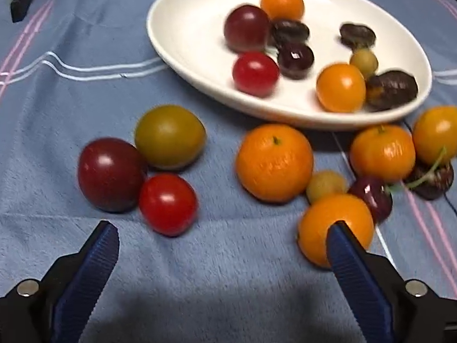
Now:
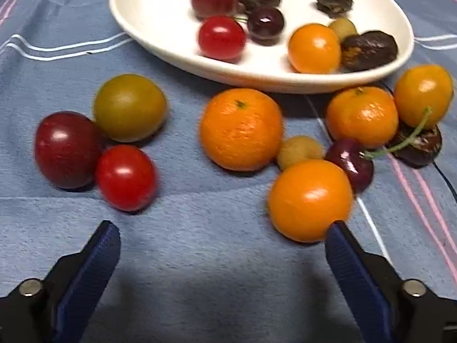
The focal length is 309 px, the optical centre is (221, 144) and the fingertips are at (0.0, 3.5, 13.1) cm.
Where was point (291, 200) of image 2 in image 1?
[318, 229]
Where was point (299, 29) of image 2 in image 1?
[328, 68]
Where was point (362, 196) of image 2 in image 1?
[380, 227]
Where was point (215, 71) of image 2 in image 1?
[250, 106]
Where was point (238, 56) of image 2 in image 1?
[271, 91]
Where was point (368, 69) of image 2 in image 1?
[390, 108]
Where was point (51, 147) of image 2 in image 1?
[97, 171]
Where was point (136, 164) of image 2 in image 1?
[179, 192]
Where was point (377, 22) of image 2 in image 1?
[399, 60]
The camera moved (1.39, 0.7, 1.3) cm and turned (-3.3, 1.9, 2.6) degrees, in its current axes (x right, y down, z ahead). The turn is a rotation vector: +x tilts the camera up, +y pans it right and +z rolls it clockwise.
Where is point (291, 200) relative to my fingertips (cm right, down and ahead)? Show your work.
Match in image 1: (318, 229)
Lens distortion: too large to triangulate
Depth ≈ 12.4 cm
Right of the camera = (x − centre x) × depth / focal length = (291 − 221) × 12.4 / 309 = 2.8 cm
Down from the camera = (y − centre y) × depth / focal length = (200 − 144) × 12.4 / 309 = 2.2 cm
Offset = (right, down, depth) − fingertips = (2.8, 2.2, 12.4) − (0.0, 3.5, 13.1) = (2.8, -1.3, -0.7) cm
If I closed now, would that point be between the fingertips? maybe
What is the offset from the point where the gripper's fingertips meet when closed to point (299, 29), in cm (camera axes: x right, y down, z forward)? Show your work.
Match in image 1: (328, 68)
Lens distortion: too large to triangulate
Depth ≈ 18.1 cm
Right of the camera ≈ 4.9 cm
Down from the camera ≈ -7.2 cm
Offset = (right, down, depth) − fingertips = (4.9, -7.2, 18.1) − (0.0, 3.5, 13.1) = (4.9, -10.7, 5.0) cm
If I closed now, would that point be between the fingertips? no
